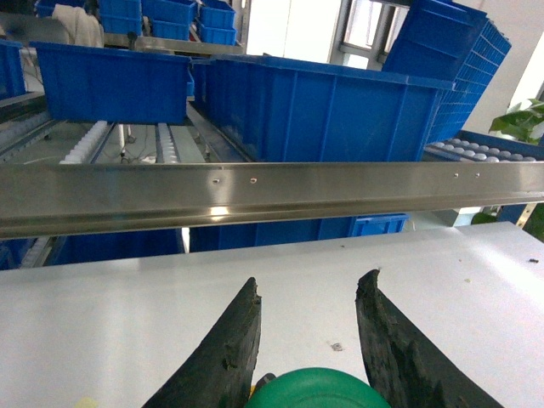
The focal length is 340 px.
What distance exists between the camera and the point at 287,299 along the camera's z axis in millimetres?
518

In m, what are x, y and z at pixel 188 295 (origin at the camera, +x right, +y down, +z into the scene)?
(-0.129, 0.122, 0.496)

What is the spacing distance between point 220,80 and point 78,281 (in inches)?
21.35

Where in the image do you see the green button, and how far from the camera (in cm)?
(319, 390), 6.9 cm

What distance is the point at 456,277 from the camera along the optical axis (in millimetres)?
649

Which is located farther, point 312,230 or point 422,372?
point 312,230

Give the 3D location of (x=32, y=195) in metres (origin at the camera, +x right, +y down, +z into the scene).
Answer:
(-0.301, -0.019, 0.420)

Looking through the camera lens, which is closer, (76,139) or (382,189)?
(382,189)

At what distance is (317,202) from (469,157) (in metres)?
0.549

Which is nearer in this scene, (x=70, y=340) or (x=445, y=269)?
(x=70, y=340)

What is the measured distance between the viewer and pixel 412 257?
2.237 feet

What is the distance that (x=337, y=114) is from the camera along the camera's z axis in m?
0.532

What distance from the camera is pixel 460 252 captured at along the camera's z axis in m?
0.733

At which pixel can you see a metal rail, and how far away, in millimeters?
(256, 191), 513 millimeters

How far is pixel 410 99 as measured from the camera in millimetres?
569

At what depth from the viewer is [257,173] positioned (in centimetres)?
49.8

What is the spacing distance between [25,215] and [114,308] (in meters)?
0.161

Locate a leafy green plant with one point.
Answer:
(523, 119)

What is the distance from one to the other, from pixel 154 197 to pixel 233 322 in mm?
425

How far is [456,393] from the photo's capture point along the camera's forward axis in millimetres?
61
